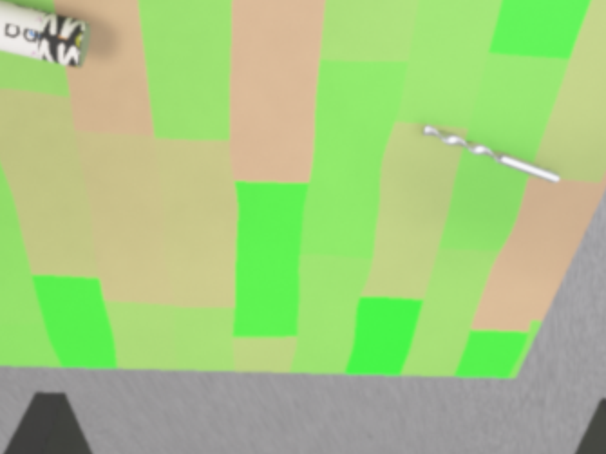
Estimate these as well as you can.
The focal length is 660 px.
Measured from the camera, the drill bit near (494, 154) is 240 mm away.
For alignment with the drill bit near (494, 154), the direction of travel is right.
